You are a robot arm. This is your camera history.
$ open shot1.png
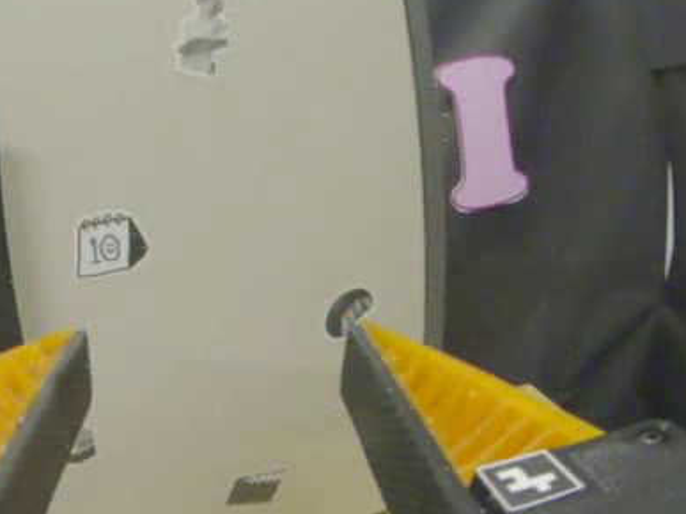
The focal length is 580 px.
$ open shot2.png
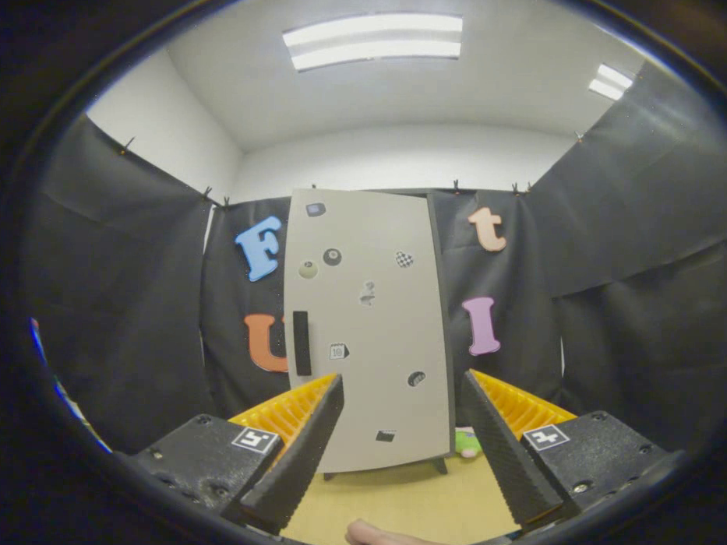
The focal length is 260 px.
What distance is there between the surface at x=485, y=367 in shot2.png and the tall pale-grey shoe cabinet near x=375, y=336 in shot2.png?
Approximately 704 millimeters.
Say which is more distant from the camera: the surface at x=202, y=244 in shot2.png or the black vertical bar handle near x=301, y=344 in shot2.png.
The surface at x=202, y=244 in shot2.png.
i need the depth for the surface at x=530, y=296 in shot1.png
Approximately 981 millimeters.
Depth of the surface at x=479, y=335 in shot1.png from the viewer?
Approximately 985 millimeters.
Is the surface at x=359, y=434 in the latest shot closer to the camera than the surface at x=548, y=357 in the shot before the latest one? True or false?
True.
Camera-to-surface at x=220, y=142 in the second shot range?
Approximately 1657 millimeters.
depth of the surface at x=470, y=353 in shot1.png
Approximately 994 millimeters.
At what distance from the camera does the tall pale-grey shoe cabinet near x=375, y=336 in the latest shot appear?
Approximately 338 millimeters.
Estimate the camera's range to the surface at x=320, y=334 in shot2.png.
Approximately 333 millimeters.
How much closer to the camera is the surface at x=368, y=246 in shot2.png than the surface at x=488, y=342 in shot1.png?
601 millimeters.
